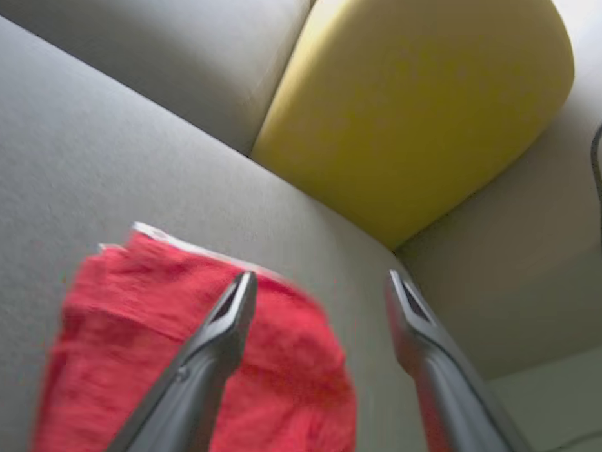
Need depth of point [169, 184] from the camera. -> 32.9 centimetres
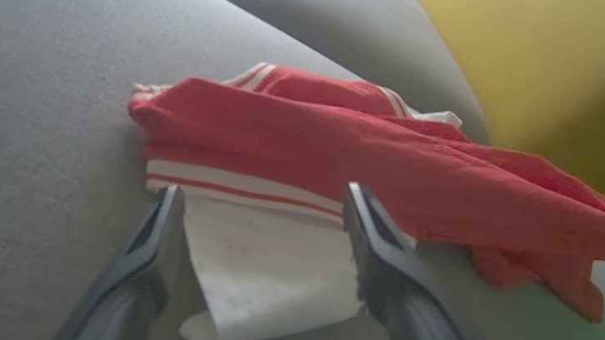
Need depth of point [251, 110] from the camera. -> 20.9 centimetres
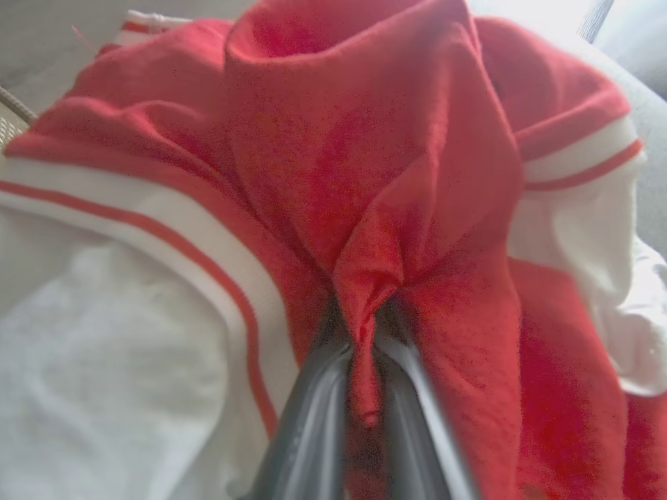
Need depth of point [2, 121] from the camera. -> 39.8 centimetres
